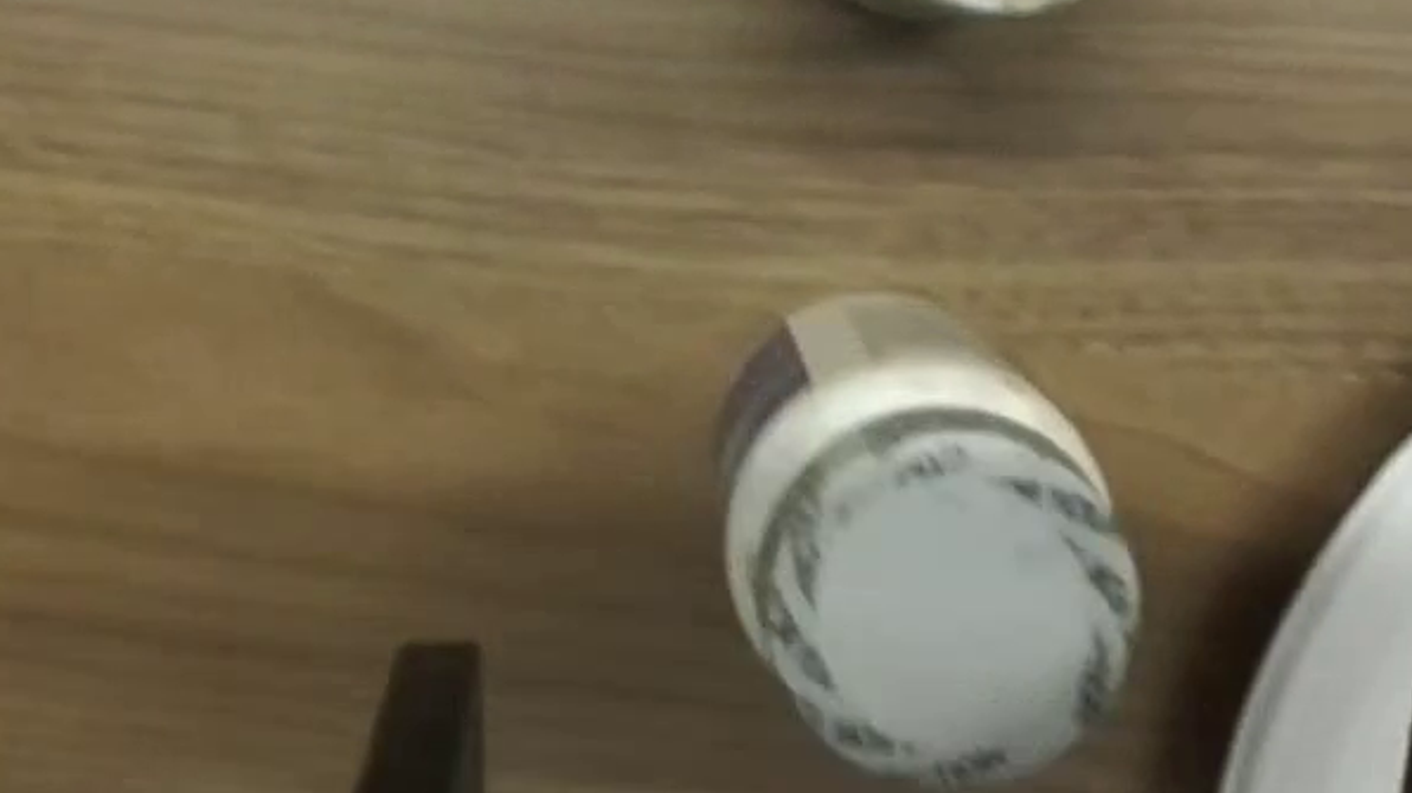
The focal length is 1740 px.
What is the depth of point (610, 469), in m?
0.267
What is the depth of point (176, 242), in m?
0.261
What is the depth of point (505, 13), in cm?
25.2
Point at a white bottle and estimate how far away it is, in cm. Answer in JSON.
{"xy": [936, 590], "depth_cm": 18.1}
